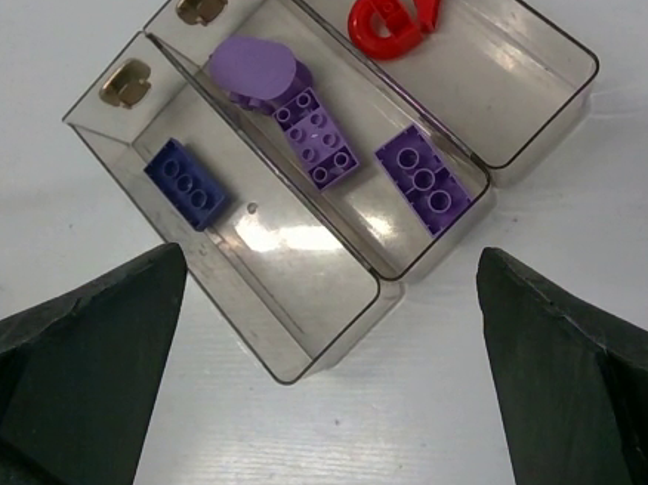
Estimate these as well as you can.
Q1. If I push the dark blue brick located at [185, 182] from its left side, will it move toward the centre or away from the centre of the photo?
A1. toward the centre

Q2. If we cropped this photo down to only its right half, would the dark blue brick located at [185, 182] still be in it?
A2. no

